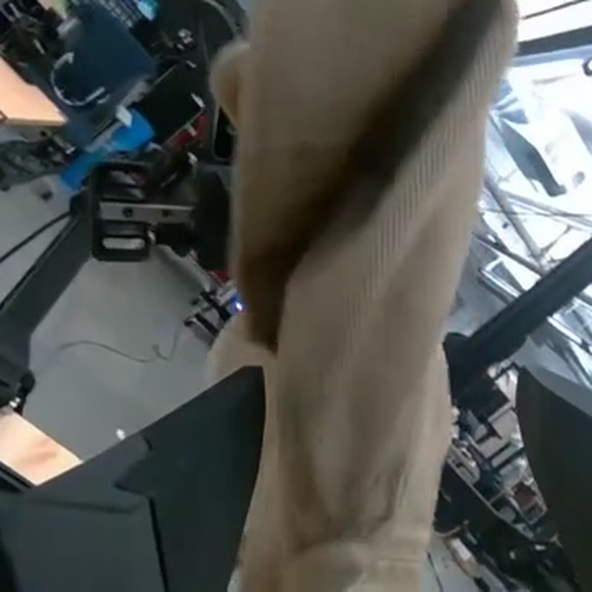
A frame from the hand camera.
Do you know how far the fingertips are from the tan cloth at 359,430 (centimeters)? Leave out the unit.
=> 1.1
